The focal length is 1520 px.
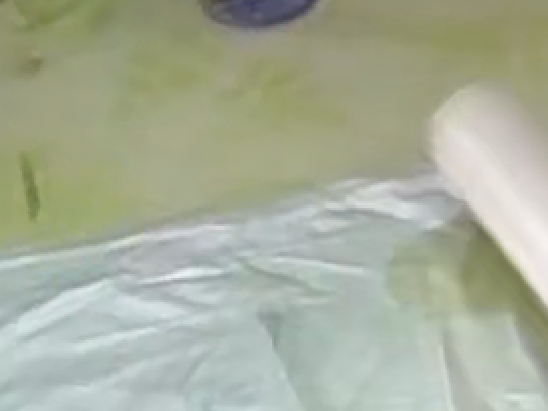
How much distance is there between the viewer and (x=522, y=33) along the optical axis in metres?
0.62

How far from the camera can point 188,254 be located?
0.57 metres

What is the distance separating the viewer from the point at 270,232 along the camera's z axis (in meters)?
0.57

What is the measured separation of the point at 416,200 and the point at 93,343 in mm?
128

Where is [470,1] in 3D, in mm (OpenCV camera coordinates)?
(84, -88, 647)

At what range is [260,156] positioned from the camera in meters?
0.59

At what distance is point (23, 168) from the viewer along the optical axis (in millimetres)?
612

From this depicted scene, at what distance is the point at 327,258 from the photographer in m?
0.55

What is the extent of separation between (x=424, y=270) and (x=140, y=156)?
0.13m

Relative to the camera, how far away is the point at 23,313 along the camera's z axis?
56.4 cm

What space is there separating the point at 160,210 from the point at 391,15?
0.449 ft

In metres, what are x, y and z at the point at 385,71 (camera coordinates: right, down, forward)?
(0.046, -0.055, 0.620)

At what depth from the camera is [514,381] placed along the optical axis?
1.654 feet

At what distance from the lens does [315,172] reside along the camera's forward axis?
58.5 centimetres

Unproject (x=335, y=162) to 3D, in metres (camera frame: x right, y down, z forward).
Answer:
(0.024, -0.017, 0.589)

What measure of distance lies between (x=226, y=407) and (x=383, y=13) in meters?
0.21
